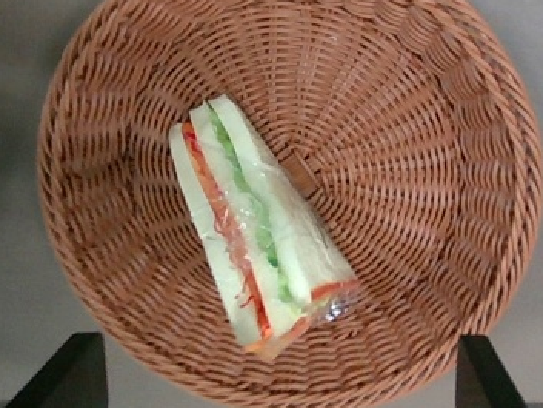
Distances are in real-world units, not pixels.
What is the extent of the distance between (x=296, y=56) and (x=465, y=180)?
13.1cm

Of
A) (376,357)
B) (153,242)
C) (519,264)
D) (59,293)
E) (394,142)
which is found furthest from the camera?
(59,293)

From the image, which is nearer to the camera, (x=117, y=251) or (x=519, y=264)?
(x=519, y=264)

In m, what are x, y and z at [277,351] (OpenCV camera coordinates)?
(0.004, 0.071, 0.297)

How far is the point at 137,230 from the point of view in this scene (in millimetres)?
414

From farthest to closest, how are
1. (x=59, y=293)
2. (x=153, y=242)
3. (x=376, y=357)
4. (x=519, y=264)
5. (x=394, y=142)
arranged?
(x=59, y=293) → (x=153, y=242) → (x=376, y=357) → (x=394, y=142) → (x=519, y=264)

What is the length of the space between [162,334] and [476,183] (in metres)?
0.223

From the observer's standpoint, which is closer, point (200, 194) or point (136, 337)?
point (200, 194)

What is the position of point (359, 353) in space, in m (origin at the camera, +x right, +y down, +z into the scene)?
(0.058, 0.097, 0.396)

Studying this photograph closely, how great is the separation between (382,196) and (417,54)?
9.0 cm

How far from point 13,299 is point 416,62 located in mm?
337

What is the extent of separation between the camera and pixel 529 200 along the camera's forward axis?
1.044ft

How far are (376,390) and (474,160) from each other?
15.4 cm

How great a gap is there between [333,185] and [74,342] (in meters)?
0.250

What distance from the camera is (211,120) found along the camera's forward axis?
1.164ft

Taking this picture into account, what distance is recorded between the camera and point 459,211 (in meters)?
0.376

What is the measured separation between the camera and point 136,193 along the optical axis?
0.408 m

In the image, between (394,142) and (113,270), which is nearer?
(394,142)

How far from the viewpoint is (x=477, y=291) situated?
1.151ft

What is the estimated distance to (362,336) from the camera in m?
0.404

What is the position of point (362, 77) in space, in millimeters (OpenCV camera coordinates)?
(55, -77, 354)

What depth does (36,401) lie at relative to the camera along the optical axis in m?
0.124

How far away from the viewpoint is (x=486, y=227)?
0.350 metres
